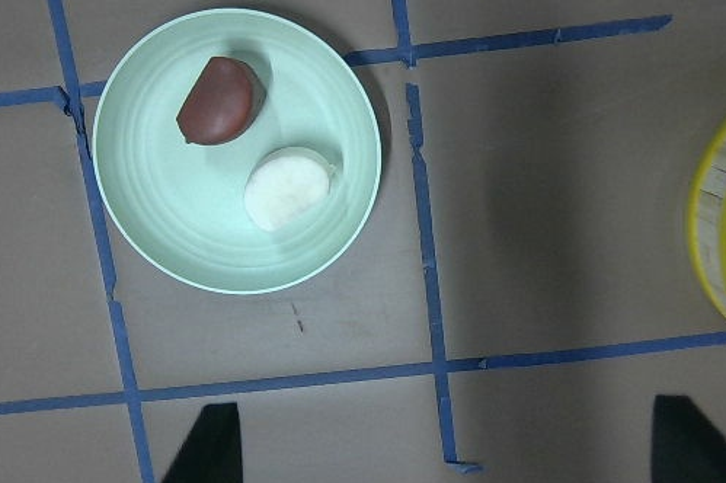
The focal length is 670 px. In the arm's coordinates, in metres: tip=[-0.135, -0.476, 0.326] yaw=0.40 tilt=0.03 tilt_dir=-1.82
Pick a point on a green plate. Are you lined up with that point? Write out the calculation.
Green plate: at (170, 189)
Spot straight below the gripper: (417, 192)
Error right in the picture ≈ -0.181 m
Error up in the picture ≈ 0.007 m
Picture right, in the arm's axes = (cos(yaw), sin(yaw)) = (cos(0.40), sin(0.40)) = (0.921, 0.389)
Picture up, in the arm's axes = (-sin(yaw), cos(yaw)) = (-0.389, 0.921)
Move = error right × picture right + error up × picture up = -0.181 × (0.921, 0.389) + 0.007 × (-0.389, 0.921) = (-0.169, -0.064) m
Target = tip + move = (-0.135, -0.476) + (-0.169, -0.064) = (-0.304, -0.540) m
Distance to move = √((-0.169)² + (-0.064)²) = 0.181 m
Lined up (within 0.02 m)? 0.181 ≥ 0.02, so no
